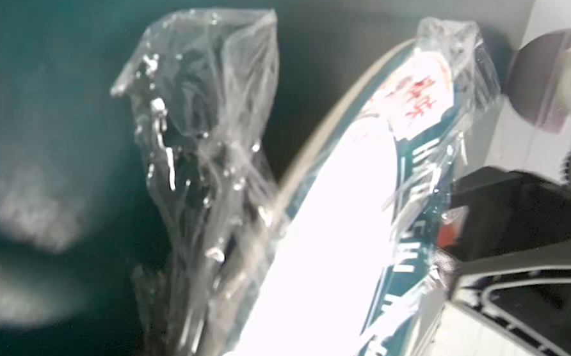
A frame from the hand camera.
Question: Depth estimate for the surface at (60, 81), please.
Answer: The surface at (60, 81) appears at a camera distance of 5.5 cm.

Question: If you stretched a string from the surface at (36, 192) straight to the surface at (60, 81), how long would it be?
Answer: Measured point to point, the surface at (36, 192) and the surface at (60, 81) are 1.6 cm apart.

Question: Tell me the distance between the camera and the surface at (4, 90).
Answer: The surface at (4, 90) sits 4.9 cm from the camera.

